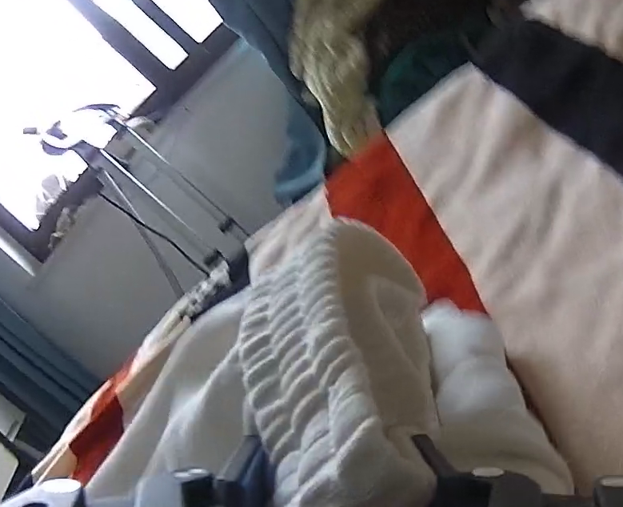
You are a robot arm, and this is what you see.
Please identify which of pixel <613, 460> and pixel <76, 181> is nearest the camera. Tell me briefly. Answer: Pixel <613, 460> is nearer.
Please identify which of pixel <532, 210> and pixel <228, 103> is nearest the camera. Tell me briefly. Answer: Pixel <532, 210> is nearer.
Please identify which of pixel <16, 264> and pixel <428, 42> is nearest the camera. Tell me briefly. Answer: Pixel <428, 42> is nearer.
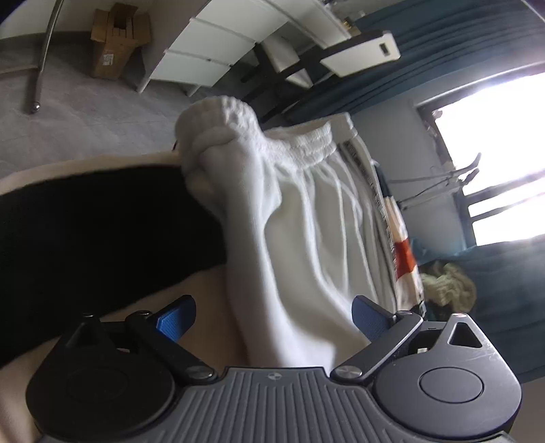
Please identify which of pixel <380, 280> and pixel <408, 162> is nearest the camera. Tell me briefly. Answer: Pixel <380, 280> is nearer.
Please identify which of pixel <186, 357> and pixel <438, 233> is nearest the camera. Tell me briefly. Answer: Pixel <186, 357> is nearer.
